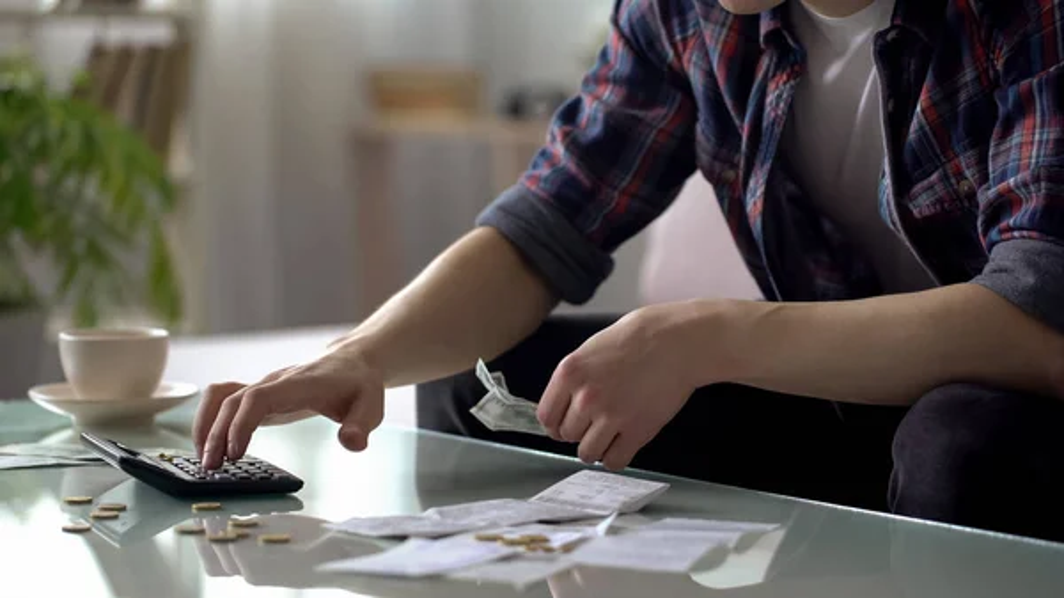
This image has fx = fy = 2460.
**Question:** From where this photo was taken, how far away is the saucer, in m? Round it. Return JSON.
**Answer:** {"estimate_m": 2.1}

**Question:** how much farther is the spot at pixel <461, 409> compared to the spot at pixel <972, 362>
In m, please. Round it. Return JSON.
**Answer:** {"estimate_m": 0.3}

**Question:** What distance separates the spot at pixel <972, 362> from the folded dollar bill at <504, 407>, in m? Round it. Return JSON.
**Answer:** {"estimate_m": 0.4}

**Question:** Where along the depth axis is the folded dollar bill at <504, 407>, counting from the camera, in m? Round it. Return JSON.
**Answer:** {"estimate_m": 1.8}

**Question:** distance camera the white coffee cup
In m, please. Round it. Return JSON.
**Answer:** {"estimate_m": 2.2}

**Question:** Give me the range from the camera to the spot at pixel <481, 354>. In m, please. Round it. Return JSON.
**Answer:** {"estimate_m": 2.2}

**Question:** Would you say the spot at pixel <598, 385> sits under 3 metres away from the camera? Return JSON.
**Answer:** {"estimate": true}

